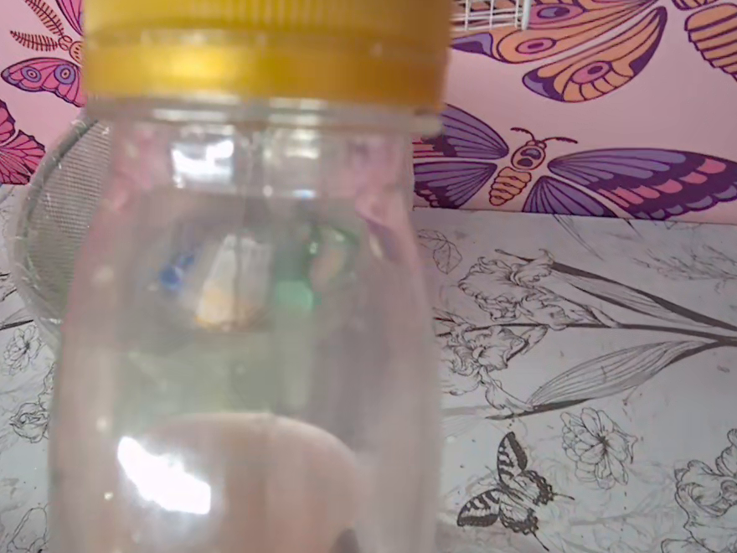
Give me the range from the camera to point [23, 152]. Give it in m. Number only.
0.746
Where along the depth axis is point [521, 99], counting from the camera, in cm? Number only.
59.1
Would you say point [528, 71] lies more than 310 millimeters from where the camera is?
Yes.
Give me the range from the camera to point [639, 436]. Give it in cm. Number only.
54.0
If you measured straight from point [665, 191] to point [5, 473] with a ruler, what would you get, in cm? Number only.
72.4
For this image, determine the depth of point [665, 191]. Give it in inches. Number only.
25.4
